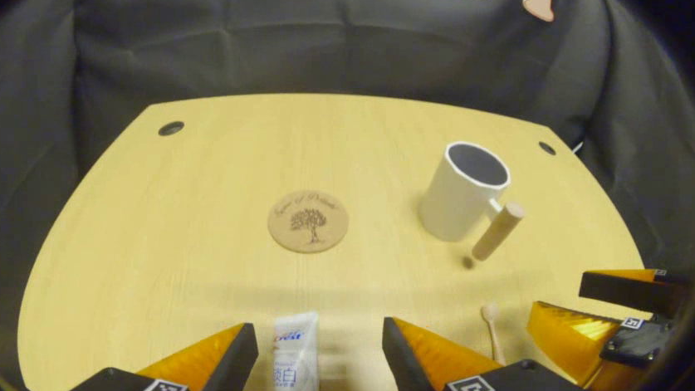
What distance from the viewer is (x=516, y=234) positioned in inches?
13.11

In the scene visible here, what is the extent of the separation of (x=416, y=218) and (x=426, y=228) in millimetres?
22

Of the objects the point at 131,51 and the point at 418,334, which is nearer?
the point at 418,334

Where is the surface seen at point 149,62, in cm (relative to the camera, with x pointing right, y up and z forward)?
(-58.4, 48.1, 54.8)

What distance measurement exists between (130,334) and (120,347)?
23 mm

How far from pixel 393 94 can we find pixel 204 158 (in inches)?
21.83

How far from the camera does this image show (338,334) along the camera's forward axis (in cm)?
21.5

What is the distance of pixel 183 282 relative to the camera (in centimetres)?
22.6

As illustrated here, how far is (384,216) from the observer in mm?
335

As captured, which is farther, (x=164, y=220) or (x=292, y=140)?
(x=292, y=140)

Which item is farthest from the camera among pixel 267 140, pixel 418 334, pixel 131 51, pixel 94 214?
pixel 131 51

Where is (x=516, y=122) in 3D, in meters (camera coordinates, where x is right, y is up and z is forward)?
(0.513, 0.252, 0.659)

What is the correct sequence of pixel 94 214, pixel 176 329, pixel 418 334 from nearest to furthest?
pixel 418 334 < pixel 176 329 < pixel 94 214

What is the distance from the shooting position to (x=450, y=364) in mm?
88

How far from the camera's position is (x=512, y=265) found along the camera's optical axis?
0.29 metres

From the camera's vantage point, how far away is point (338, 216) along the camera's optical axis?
32.3cm

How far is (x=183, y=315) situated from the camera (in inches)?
7.86

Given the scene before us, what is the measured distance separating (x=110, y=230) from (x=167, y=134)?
0.882 ft

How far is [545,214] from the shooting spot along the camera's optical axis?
0.38 metres

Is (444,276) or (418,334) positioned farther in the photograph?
(444,276)

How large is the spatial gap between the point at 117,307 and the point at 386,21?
837mm

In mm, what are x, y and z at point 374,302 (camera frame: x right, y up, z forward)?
(29, -120, 244)

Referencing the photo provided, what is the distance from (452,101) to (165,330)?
34.31 inches
